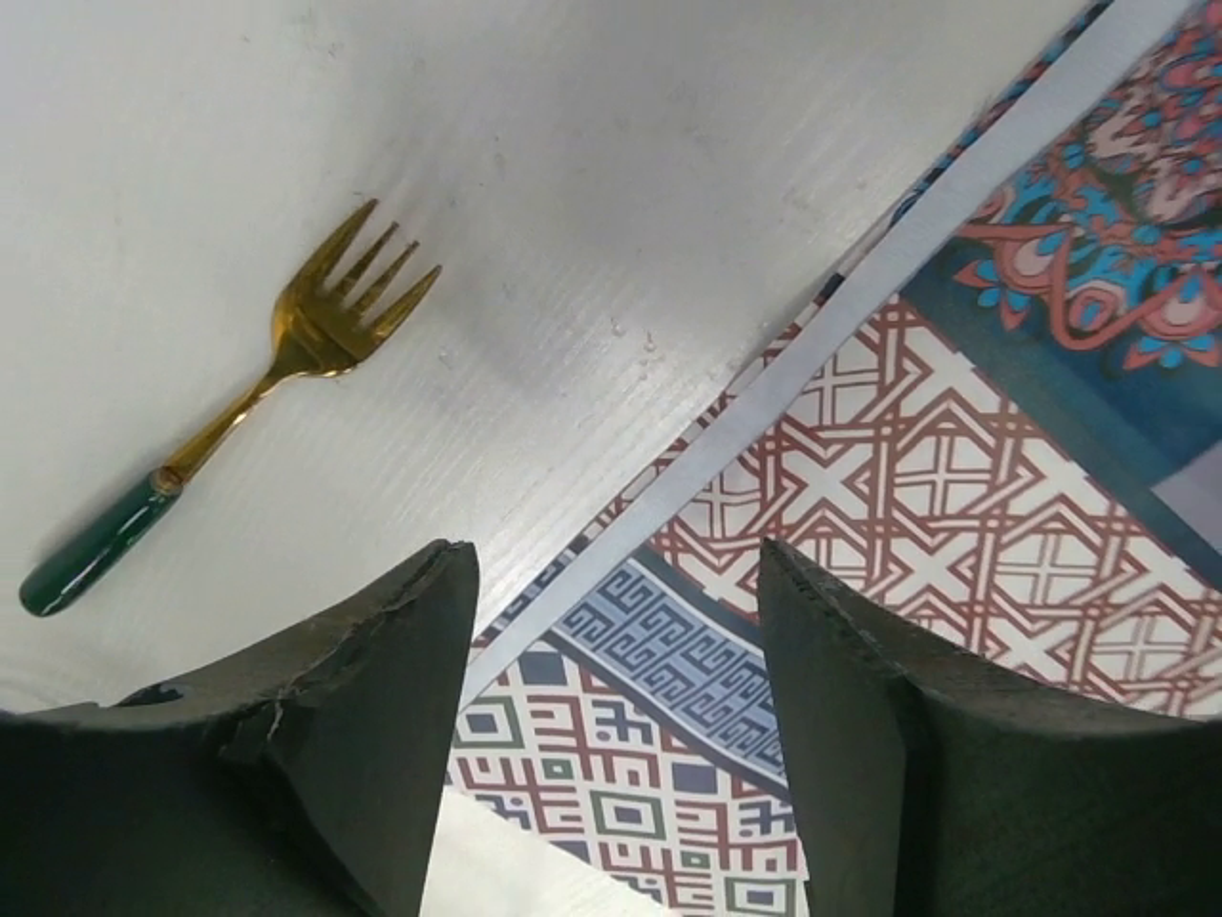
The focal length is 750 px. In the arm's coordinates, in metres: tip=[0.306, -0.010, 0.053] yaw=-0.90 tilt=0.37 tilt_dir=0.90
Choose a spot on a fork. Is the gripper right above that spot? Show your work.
Fork: pixel (230, 425)
Where the gripper would land: (628, 461)
Error right in the picture ~ -0.104 m
Error up in the picture ~ 0.004 m
Picture right, in the arm's axes = (cos(yaw), sin(yaw)) = (cos(-0.90), sin(-0.90)) = (0.622, -0.783)
Picture up, in the arm's axes = (-sin(yaw), cos(yaw)) = (0.783, 0.622)
Move = error right * picture right + error up * picture up = -0.104 * (0.622, -0.783) + 0.004 * (0.783, 0.622) = (-0.062, 0.084) m
Target = tip + move = (0.306, -0.010) + (-0.062, 0.084) = (0.244, 0.074) m
Length of the move = sqrt((-0.062)**2 + 0.084**2) = 0.104 m
Lined up (within 0.02 m)? 0.104 >= 0.02, so no
